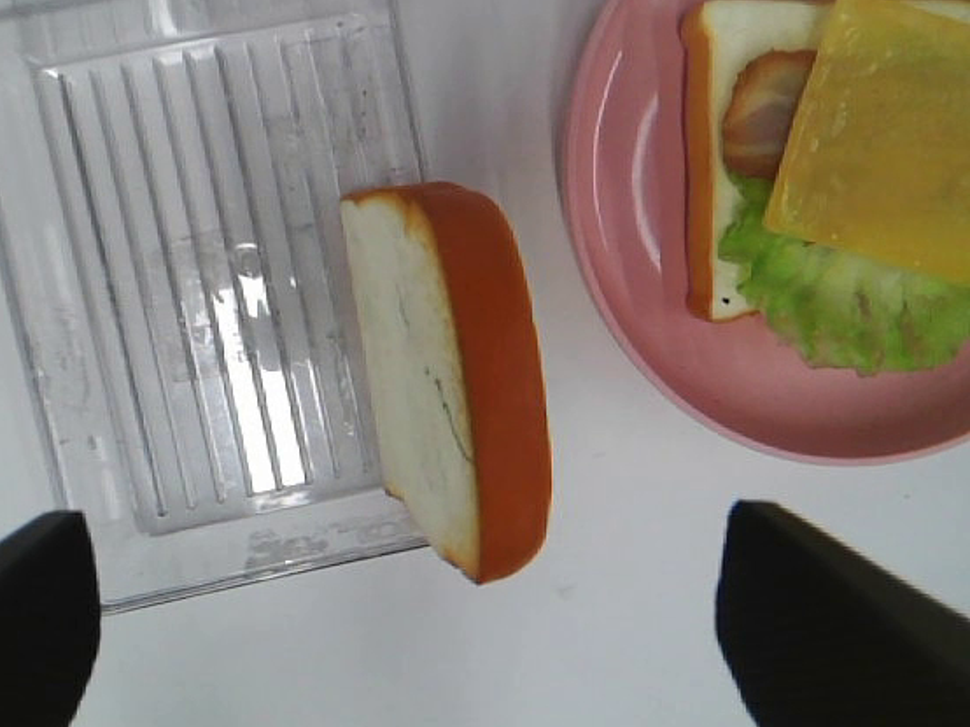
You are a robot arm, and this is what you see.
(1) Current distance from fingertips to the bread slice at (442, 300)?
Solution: 79 millimetres.
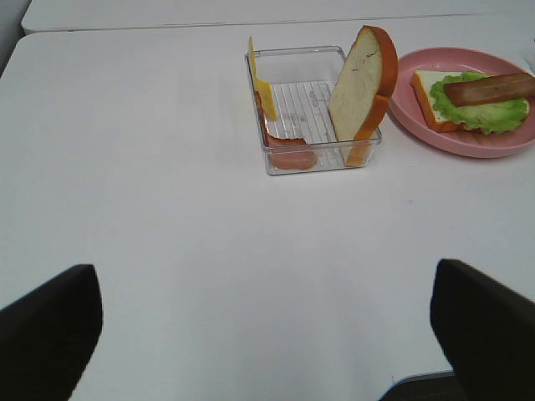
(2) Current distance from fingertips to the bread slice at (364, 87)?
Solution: 367 millimetres.
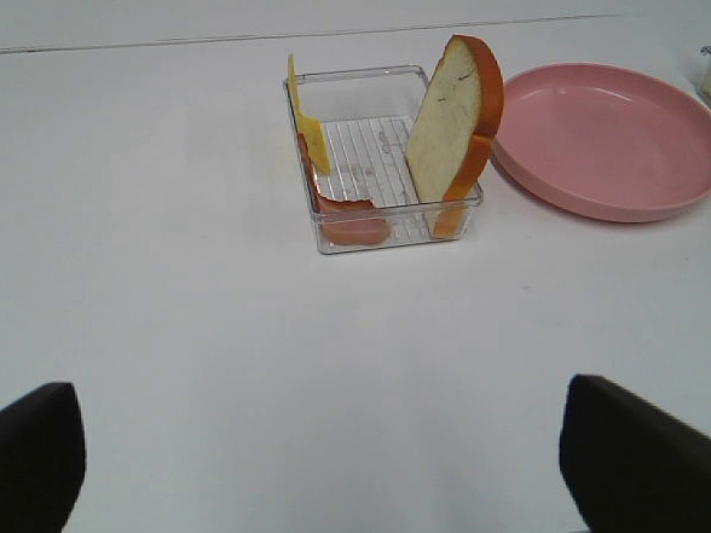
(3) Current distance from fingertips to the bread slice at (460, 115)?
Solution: 363 millimetres.
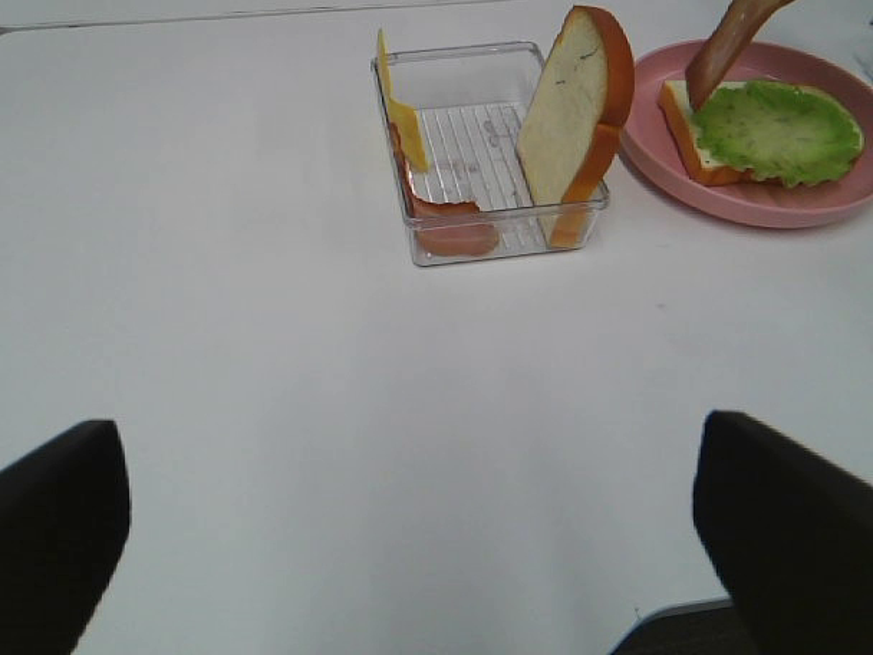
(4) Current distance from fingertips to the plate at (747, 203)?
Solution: 436 millimetres.
